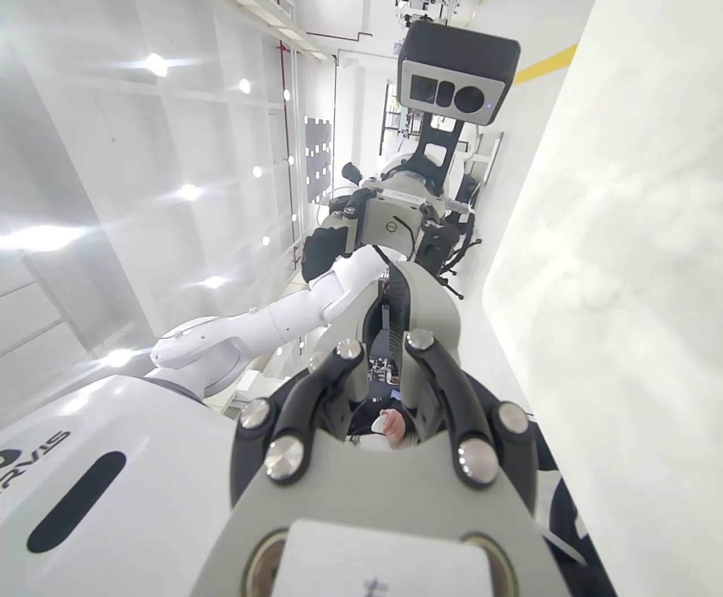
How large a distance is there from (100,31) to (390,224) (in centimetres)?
505.1

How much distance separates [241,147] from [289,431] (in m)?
5.944

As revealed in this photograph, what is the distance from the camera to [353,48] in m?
5.107

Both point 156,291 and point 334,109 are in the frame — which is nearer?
point 156,291

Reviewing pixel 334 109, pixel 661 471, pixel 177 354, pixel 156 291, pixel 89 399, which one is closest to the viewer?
pixel 661 471

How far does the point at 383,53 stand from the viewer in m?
5.034

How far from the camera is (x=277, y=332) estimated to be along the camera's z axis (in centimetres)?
53.3

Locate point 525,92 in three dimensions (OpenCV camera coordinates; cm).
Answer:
(133.3, -167.4, 181.0)

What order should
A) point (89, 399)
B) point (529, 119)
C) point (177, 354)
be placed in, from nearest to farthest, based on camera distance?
point (89, 399) < point (177, 354) < point (529, 119)

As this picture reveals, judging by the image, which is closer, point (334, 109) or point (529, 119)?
point (529, 119)

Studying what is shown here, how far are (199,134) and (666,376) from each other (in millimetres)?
5472

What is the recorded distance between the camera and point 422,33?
0.418 ft

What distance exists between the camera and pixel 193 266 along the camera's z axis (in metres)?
4.424

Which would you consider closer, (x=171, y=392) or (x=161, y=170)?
(x=171, y=392)

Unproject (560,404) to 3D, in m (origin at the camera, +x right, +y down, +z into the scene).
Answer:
(0.236, 0.123, 0.289)

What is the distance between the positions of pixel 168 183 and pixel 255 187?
1644mm

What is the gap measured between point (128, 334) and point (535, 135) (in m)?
5.323

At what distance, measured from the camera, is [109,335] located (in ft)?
12.389

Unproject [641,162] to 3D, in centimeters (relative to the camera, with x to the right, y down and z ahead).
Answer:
(27.7, -13.4, 21.4)

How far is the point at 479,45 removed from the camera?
0.123 m

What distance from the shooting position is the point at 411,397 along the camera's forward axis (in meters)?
0.093

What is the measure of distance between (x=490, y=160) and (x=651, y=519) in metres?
2.811

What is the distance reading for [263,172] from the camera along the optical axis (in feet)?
17.503
